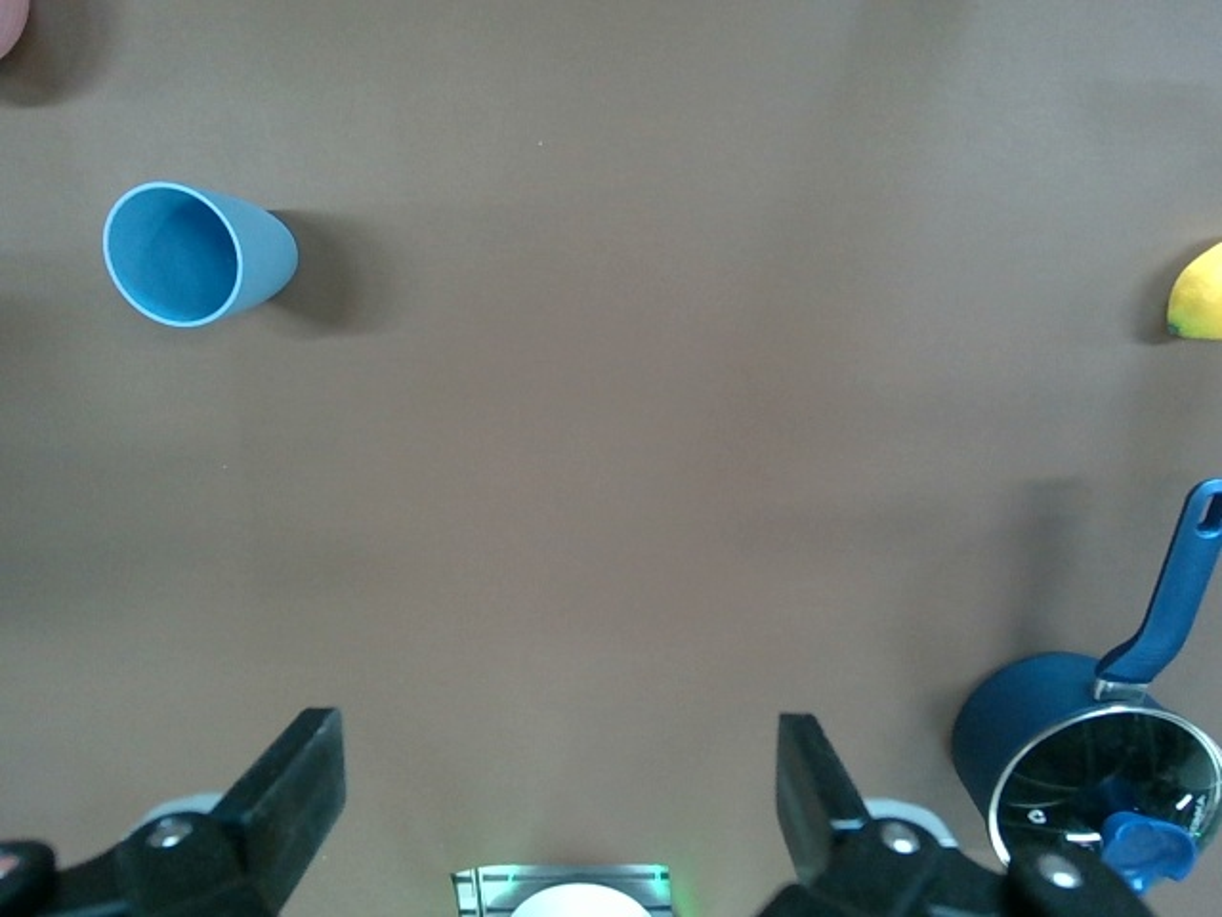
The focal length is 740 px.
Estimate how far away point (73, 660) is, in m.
0.612
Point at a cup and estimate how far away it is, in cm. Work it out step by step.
Position in the image: (197, 256)
Endpoints: (181, 326), (213, 192)
Span in the image = √((213 - 181)² + (326 - 192)²) = 138 px
Actual span ≈ 8.1 cm
Distance from the camera = focal length · actual span / span in the image = 740 · 8.1 / 138 = 43.4 cm
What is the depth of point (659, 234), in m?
0.507
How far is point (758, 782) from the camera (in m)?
0.639
